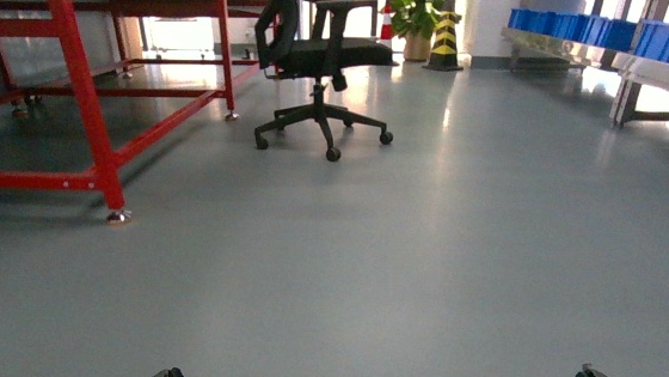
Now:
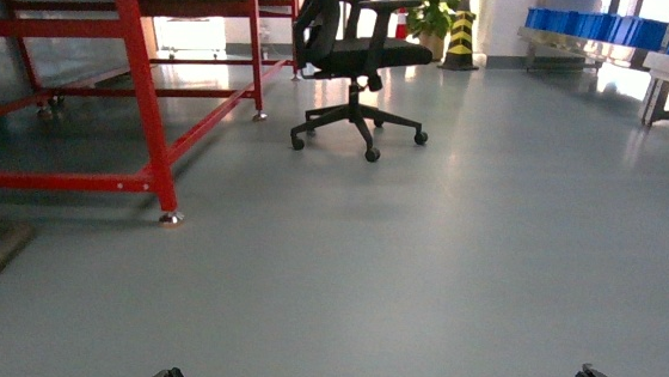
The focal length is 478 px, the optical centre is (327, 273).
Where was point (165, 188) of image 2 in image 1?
[111, 186]
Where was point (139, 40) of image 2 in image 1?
[74, 38]
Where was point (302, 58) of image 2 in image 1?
[264, 57]
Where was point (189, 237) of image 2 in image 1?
[137, 235]
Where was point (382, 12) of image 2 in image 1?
[339, 12]
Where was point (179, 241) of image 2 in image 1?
[127, 239]
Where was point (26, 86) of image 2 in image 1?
[0, 85]
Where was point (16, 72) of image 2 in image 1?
out of view
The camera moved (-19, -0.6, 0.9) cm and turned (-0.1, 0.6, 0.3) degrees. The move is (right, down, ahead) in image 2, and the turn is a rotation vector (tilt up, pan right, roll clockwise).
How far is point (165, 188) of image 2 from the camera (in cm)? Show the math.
Match in image 1: (111, 186)
Lens distortion: small
Without the rotation = (111, 186) rotated by (0.1, -0.6, -0.3) degrees = (104, 186)
Shift in x = 104 − 165 = -61 px
Pixels from centre = 104 − 327 = -223 px
Depth = (focal length × move right − pixels from centre × move ahead) ÷ shift = (478 × (-19) − (-223) × 0.9) ÷ (-61) = (-9082 − (-200.7)) ÷ (-61) = -8881.3 ÷ (-61) = 145.6 cm
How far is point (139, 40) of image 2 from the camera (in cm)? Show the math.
Match in image 1: (74, 38)
Lens distortion: small
Without the rotation = (74, 38) rotated by (0.1, -0.6, -0.3) degrees = (66, 37)
Shift in x = 66 − 139 = -73 px
Pixels from centre = 66 − 327 = -261 px
Depth = (focal length × move right − pixels from centre × move ahead) ÷ shift = (478 × (-19) − (-261) × 0.9) ÷ (-73) = (-9082 − (-234.9)) ÷ (-73) = -8847.1 ÷ (-73) = 121.2 cm
